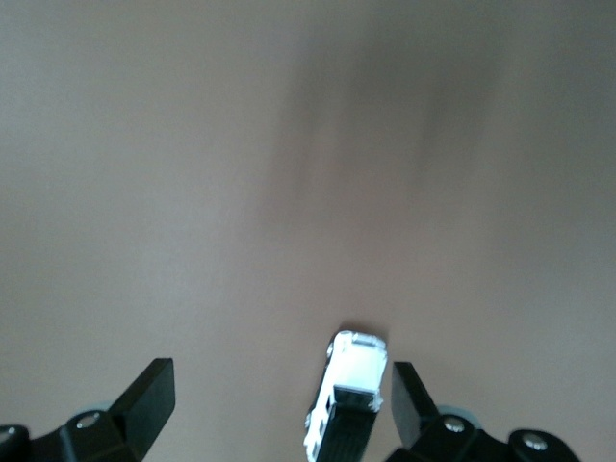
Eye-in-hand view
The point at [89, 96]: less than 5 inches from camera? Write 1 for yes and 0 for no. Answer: 0
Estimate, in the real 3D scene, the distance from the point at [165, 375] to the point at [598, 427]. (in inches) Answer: approx. 18.6 inches
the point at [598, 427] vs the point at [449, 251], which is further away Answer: the point at [598, 427]
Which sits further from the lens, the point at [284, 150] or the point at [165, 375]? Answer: the point at [284, 150]
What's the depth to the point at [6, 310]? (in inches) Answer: approx. 13.1 inches
